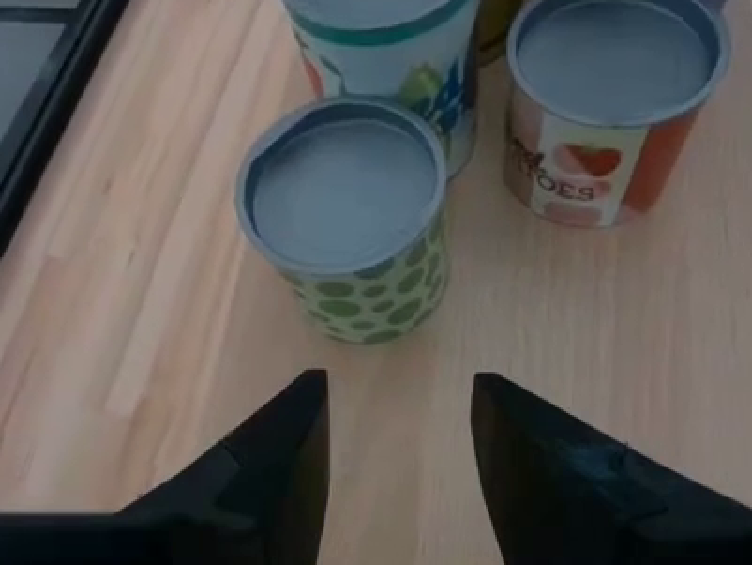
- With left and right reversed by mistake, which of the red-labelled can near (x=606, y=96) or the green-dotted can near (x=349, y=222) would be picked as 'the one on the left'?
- the red-labelled can
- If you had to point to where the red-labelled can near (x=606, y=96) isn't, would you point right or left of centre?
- left
